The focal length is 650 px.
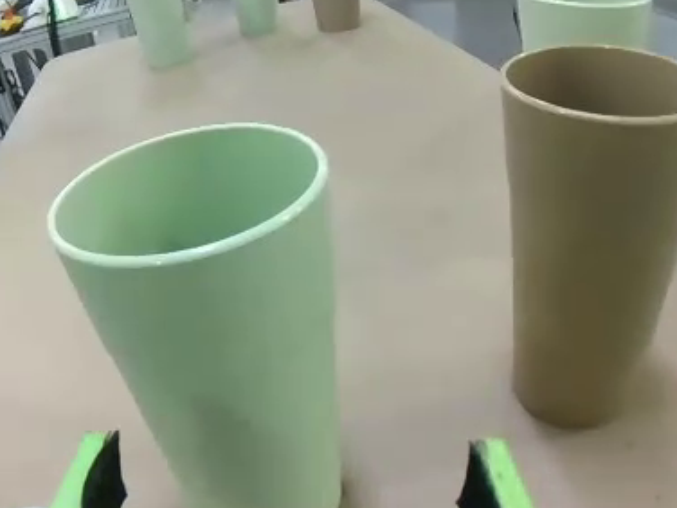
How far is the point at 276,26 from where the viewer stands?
3.237ft

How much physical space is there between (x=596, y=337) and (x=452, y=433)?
0.087 m

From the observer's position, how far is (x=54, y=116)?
0.788m

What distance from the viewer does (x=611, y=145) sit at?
0.202 meters

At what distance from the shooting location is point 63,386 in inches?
13.93

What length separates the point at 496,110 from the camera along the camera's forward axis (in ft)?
2.029

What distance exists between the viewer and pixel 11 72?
7.881ft

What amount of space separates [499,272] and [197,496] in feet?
0.799

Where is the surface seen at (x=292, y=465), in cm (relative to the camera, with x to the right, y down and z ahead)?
(-1.5, 7.6, 22.2)

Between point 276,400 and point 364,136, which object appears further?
point 364,136

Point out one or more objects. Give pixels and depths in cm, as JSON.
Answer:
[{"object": "mint cup", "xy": [206, 326], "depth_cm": 17.2}, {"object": "brown cup", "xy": [602, 249], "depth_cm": 23.0}]

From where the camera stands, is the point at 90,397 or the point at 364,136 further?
the point at 364,136

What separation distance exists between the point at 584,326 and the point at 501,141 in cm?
33.5

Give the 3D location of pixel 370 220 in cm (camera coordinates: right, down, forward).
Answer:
(2.3, -2.4, 47.4)

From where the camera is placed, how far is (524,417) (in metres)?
0.304

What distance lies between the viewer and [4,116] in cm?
236.8

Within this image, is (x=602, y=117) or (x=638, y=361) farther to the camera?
(x=638, y=361)

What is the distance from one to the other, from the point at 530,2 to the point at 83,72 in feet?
2.635
